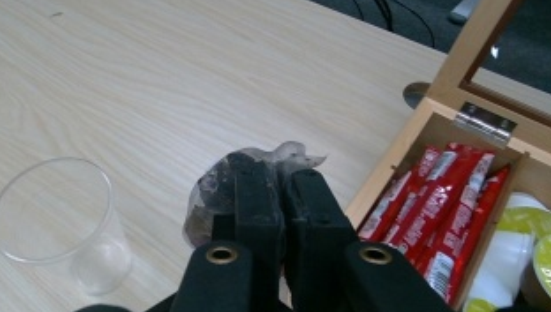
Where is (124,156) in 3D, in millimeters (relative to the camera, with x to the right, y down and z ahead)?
(-142, 0, 349)

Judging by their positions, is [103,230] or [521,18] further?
[521,18]

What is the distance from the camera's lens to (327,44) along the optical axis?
465 millimetres

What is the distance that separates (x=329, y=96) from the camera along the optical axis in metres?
0.413

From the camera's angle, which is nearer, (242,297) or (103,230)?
(242,297)

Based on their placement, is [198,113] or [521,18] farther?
[521,18]

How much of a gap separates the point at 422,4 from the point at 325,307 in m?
1.828

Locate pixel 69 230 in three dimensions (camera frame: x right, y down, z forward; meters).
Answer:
(-0.156, 0.056, 0.276)

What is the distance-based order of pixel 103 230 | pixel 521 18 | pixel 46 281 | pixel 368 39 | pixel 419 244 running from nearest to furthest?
pixel 103 230, pixel 419 244, pixel 46 281, pixel 368 39, pixel 521 18

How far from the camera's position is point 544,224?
27.2 cm

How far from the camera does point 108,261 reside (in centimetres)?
24.1

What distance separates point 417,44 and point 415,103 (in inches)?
3.84

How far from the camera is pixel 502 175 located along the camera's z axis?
287mm

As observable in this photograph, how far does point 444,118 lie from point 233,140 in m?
0.180

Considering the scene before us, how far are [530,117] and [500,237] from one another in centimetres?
8.8

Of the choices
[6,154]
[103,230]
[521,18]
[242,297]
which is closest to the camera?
[242,297]

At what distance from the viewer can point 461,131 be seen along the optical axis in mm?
300

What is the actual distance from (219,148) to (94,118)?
0.134 metres

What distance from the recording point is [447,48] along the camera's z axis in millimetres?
1506

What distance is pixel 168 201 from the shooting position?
0.323m

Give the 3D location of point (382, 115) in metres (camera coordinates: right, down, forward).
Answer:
(0.107, -0.041, 0.401)

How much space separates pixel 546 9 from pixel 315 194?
202.7 cm

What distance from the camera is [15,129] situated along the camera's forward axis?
0.360 metres
